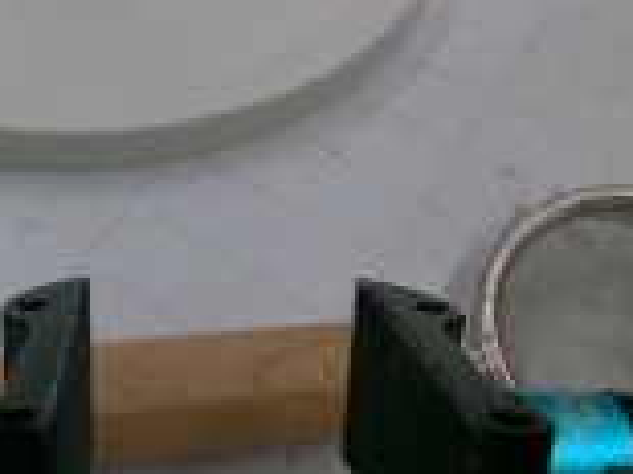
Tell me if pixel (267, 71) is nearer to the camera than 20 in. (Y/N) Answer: Y
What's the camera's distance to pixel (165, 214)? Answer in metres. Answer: 0.195
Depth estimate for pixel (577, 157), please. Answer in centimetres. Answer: 23.0
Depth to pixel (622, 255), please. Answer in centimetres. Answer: 21.5
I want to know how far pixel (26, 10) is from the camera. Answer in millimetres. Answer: 208
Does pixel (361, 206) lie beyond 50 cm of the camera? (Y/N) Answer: N
